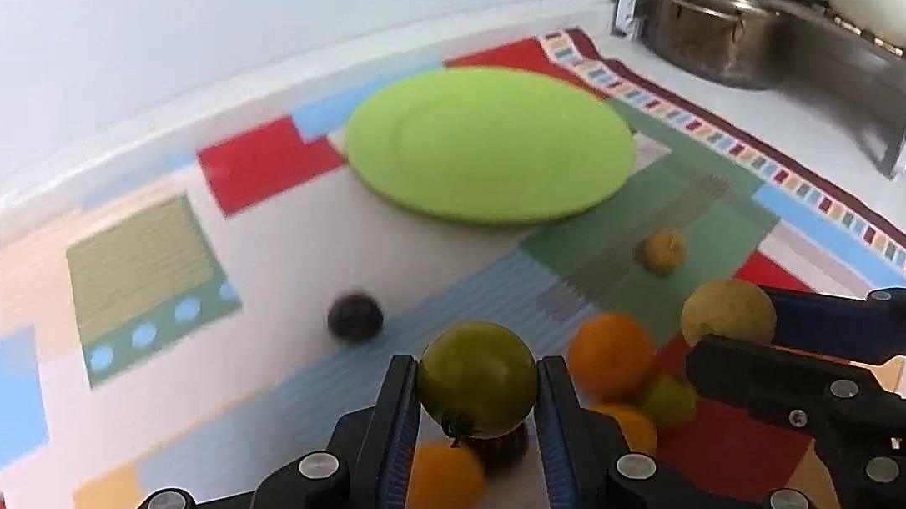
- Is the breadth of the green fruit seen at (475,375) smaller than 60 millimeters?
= yep
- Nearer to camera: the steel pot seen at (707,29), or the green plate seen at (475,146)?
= green plate
